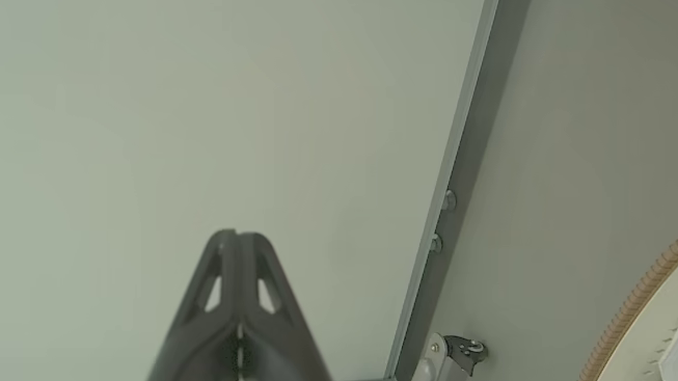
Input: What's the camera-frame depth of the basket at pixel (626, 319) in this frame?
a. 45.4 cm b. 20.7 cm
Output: a.
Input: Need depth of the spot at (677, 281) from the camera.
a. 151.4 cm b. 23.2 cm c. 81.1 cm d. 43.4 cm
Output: d.
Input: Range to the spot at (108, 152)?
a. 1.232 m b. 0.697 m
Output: b.
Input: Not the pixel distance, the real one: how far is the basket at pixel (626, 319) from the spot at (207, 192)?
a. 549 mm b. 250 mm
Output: a.
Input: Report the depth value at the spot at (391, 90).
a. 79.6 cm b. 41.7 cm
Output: a.
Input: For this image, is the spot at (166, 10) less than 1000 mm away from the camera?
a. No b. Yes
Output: b.
